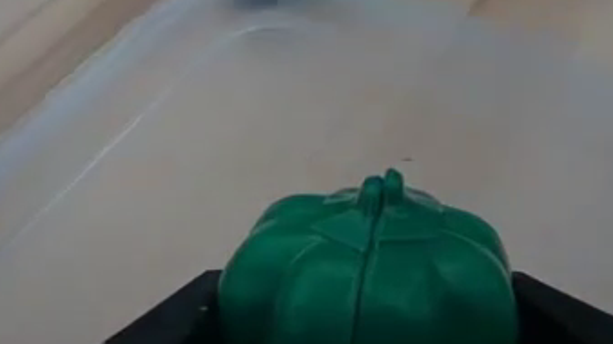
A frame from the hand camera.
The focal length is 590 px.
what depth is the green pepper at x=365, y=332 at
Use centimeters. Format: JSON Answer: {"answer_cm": 7.7}
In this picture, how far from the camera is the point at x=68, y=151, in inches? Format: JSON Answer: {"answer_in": 8.4}
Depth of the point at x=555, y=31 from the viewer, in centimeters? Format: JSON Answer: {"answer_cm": 23.5}
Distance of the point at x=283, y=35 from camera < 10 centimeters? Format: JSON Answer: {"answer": false}
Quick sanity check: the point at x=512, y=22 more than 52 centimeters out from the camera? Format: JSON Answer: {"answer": false}
